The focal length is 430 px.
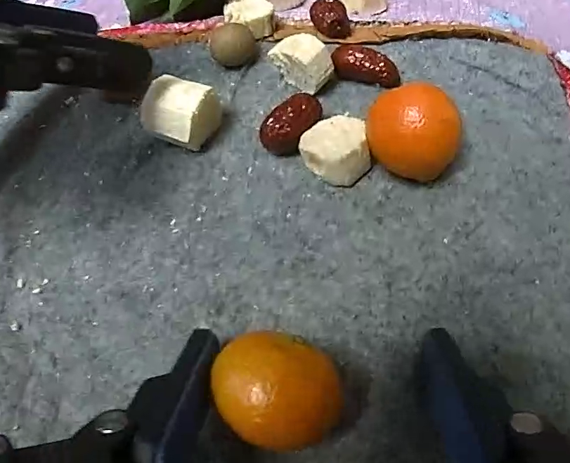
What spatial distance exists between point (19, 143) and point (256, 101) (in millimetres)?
136

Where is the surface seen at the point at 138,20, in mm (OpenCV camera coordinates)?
(-95, -133, 241)

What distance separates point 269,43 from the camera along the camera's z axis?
0.695 ft

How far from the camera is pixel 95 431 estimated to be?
7.3 cm

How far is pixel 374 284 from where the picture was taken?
13.5 centimetres

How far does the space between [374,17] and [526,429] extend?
0.758ft

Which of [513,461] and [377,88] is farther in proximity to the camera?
[377,88]

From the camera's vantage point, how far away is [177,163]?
0.176m

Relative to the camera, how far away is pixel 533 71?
0.167 meters

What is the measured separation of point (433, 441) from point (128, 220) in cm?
13.3

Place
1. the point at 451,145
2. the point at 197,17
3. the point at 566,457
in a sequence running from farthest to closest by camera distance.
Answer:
the point at 197,17 > the point at 451,145 > the point at 566,457

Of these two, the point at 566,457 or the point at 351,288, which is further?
the point at 351,288

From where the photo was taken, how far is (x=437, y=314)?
0.126 meters

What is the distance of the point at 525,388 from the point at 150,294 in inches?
4.91

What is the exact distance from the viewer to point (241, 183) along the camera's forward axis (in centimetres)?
16.6

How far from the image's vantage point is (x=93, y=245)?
0.159 m

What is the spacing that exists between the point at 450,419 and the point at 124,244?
0.127m

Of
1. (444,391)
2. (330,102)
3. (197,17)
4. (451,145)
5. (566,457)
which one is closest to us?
(566,457)

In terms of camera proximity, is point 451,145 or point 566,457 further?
point 451,145

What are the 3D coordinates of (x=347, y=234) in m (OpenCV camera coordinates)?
(0.021, 0.001, 0.147)

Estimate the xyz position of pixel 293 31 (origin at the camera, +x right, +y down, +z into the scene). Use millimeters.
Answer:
(3, -105, 212)

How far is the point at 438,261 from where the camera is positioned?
0.444 ft
